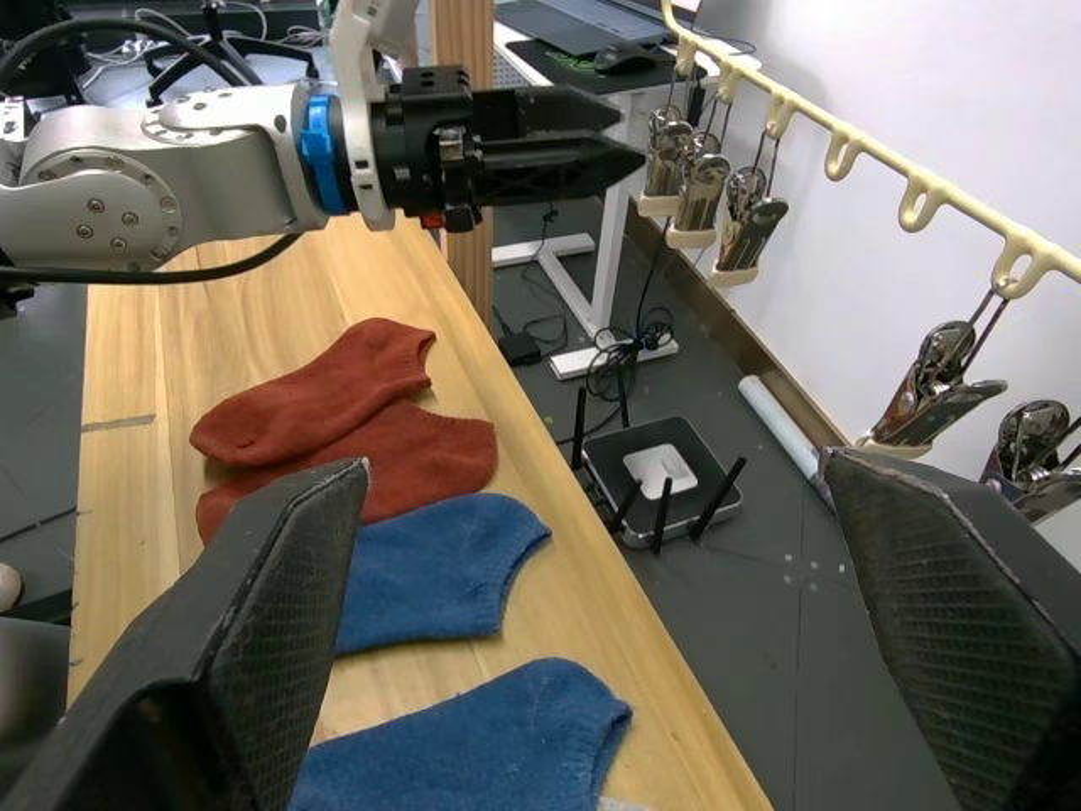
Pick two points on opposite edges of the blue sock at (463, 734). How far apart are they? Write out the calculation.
Real size: about 13.3 cm
Opposite edges: (352, 734), (624, 734)
Apparent size = 624 - 352 = 272 px
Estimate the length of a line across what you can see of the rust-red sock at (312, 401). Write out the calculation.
Real size: about 18.3 cm
Opposite edges: (215, 458), (432, 332)
Apparent size = sqrt((432 - 215)^2 + (458 - 332)^2) = 251 px
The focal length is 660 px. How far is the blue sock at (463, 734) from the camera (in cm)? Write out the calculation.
Distance = focal length * real size / apparent size = 660 * 13.3 / 272 = 32.3 cm
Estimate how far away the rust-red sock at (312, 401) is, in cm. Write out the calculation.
Distance = focal length * real size / apparent size = 660 * 18.3 / 251 = 48.1 cm
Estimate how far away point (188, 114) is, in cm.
26.5
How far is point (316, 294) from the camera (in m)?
0.57
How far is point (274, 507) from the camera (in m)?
0.08
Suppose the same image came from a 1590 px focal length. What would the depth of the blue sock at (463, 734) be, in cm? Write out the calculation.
Distance = focal length * real size / apparent size = 1590 * 13.3 / 272 = 77.7 cm
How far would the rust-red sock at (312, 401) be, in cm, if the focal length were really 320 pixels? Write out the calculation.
Distance = focal length * real size / apparent size = 320 * 18.3 / 251 = 23.3 cm
